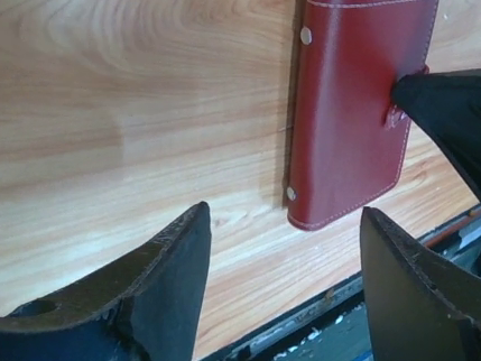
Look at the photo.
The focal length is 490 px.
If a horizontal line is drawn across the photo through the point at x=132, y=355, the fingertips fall above it.
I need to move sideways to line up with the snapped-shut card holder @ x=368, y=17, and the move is 1.2 inches to the right.
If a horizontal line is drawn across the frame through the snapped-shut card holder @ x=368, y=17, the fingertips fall below it.
